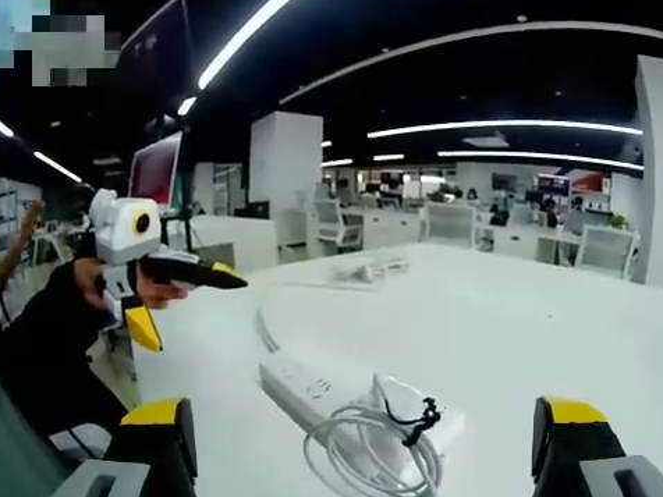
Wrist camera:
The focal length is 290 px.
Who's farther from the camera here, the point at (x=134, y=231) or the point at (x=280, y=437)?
point at (x=134, y=231)

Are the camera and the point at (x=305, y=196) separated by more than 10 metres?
nope

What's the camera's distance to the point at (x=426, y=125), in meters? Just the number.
4.70

